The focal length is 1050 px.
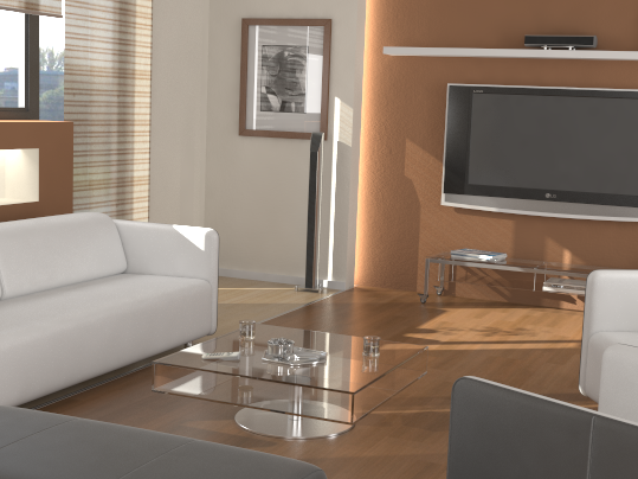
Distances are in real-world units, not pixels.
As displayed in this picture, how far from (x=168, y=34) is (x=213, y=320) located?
2.61 metres

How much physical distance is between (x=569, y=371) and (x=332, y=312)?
1.88 m

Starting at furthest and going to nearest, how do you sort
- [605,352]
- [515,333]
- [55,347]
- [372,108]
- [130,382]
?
[372,108] → [515,333] → [130,382] → [55,347] → [605,352]

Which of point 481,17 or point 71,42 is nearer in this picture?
point 71,42

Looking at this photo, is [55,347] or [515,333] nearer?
[55,347]

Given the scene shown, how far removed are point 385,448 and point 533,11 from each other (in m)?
4.12

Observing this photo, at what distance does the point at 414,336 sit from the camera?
20.9 ft

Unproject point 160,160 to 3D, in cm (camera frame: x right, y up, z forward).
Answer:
(-115, 57, 765)

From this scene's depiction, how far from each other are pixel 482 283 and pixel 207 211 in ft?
7.58

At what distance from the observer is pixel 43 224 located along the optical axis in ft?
18.2

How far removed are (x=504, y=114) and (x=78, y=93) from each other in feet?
9.59

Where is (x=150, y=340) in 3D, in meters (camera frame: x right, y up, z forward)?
(-0.85, -0.51, 5.33)

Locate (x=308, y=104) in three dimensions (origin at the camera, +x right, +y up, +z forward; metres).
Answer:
(-0.08, 1.00, 7.83)

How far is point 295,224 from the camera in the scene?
26.2 feet

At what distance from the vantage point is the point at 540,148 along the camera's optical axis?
732 centimetres

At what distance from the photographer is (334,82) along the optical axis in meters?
7.73

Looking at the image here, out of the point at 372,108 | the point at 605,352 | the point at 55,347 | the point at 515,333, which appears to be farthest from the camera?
the point at 372,108

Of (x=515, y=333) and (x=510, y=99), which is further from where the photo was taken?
(x=510, y=99)

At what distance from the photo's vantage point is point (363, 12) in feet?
25.3

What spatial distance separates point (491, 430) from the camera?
9.12 feet

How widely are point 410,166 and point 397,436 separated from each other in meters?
3.69

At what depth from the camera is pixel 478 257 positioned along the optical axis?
729cm

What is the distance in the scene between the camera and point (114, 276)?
5925 millimetres
